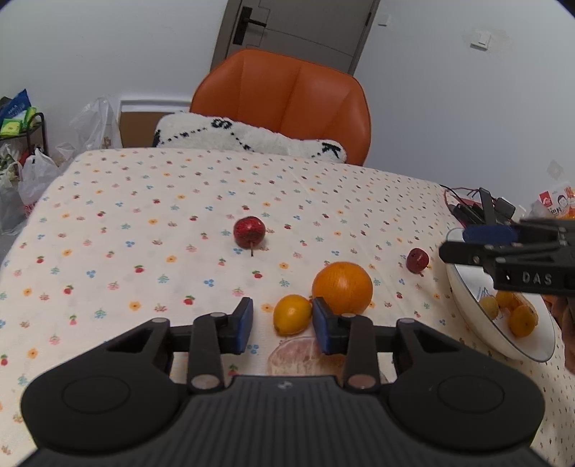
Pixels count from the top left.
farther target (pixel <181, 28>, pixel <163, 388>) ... pixel <181, 28>
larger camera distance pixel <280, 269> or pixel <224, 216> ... pixel <224, 216>
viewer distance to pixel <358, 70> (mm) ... 1436
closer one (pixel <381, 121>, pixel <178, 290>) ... pixel <178, 290>
